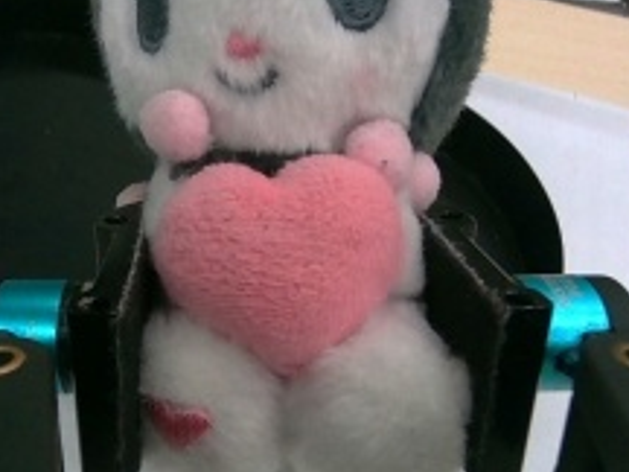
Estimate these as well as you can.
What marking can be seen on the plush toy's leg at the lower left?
There is a small red heart on its white fur.
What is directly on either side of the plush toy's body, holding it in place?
Black gripper jaws
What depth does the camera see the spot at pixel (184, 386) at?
From the lens, the spot at pixel (184, 386) is about 7.9 cm away.
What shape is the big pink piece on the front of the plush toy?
A heart
